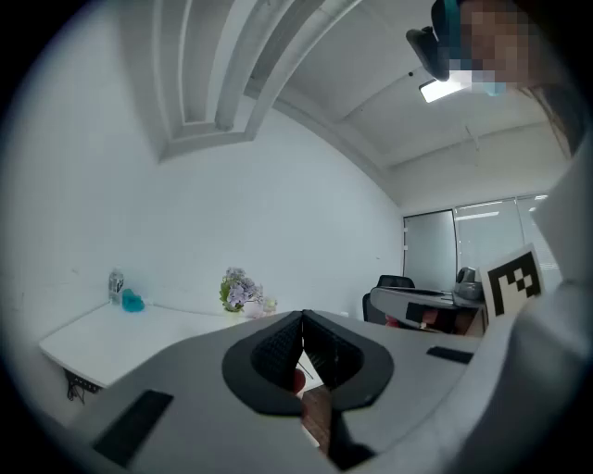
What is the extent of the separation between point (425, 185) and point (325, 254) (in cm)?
239.0

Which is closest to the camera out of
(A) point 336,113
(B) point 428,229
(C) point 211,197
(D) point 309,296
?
(C) point 211,197

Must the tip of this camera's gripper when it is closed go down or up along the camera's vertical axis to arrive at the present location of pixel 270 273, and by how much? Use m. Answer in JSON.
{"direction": "down", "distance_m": 0.183}

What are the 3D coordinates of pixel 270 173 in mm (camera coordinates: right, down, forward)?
(-218, -491, 979)

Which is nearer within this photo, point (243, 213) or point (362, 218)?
point (243, 213)

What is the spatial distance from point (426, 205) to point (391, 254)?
1111 millimetres

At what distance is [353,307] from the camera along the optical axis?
1350 mm

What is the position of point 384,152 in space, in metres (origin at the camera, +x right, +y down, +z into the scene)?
(1.567, -1.606, 2.107)

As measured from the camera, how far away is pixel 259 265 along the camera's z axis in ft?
2.92

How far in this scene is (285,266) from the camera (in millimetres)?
989

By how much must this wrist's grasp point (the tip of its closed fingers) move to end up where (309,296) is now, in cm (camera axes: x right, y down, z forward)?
(7.8, 41.3, 96.4)

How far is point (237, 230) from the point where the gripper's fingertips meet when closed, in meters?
0.83

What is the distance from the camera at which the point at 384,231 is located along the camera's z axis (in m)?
1.83

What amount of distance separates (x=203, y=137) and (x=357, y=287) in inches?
74.90

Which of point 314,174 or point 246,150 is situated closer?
point 246,150

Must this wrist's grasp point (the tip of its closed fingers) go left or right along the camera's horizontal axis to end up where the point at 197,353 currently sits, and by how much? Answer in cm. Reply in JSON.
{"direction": "left", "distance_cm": 5.5}

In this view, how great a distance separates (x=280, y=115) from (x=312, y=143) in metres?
0.42

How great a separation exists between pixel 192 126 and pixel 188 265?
37.75 inches

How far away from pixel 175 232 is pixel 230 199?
0.39 meters

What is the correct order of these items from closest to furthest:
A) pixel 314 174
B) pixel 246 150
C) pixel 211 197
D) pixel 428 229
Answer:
pixel 211 197, pixel 246 150, pixel 314 174, pixel 428 229

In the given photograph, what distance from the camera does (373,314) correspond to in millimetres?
1004

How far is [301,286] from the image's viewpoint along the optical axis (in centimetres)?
104.4

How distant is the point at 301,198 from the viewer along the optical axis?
1.11 metres

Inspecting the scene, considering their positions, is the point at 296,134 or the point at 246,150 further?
the point at 296,134

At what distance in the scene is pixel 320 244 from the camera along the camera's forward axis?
1169 millimetres

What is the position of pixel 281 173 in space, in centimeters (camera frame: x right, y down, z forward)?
(-14.0, -51.2, 102.8)

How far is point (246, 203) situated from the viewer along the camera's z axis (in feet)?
2.87
